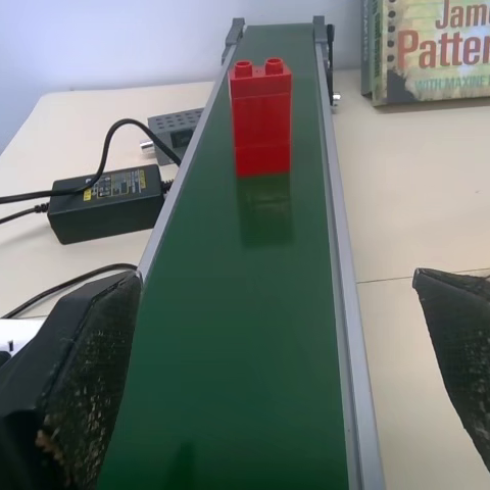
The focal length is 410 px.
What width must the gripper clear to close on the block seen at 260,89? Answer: Probably around 31 millimeters.
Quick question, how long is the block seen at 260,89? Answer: I make the block seen at 260,89 about 58 millimeters.
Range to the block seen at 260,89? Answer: I'd estimate 204 millimeters.
